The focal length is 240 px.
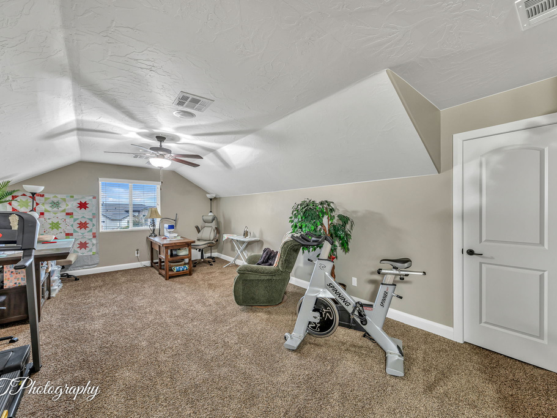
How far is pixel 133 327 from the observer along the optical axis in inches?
109

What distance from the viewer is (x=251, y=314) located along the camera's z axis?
3.04 metres

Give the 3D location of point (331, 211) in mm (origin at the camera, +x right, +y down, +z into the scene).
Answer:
(729, 32, 3139)

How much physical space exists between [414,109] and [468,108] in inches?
26.6

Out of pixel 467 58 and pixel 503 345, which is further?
pixel 503 345

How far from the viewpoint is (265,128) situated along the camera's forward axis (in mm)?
3020

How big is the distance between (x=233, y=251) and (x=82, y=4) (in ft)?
16.7

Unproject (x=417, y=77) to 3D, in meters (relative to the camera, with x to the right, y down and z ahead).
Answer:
(1.13, -1.06, 1.84)

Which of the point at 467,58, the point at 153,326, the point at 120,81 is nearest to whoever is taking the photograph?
the point at 467,58

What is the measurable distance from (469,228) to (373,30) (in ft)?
6.57

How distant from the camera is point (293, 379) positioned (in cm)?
185

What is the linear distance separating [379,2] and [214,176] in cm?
465

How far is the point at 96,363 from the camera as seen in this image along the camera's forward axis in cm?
212

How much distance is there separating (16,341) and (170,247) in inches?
91.4

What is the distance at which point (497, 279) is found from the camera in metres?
2.07

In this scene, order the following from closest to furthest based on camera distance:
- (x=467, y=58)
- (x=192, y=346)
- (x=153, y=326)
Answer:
(x=467, y=58), (x=192, y=346), (x=153, y=326)

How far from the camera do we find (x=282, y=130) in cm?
292

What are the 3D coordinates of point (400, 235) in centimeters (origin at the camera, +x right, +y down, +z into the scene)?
(147, 32, 275)

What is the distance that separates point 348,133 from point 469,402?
243 centimetres

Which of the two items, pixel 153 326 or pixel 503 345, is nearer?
pixel 503 345

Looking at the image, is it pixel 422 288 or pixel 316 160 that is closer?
pixel 422 288

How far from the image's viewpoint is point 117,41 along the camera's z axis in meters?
1.47

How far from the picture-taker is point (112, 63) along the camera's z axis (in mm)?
1705
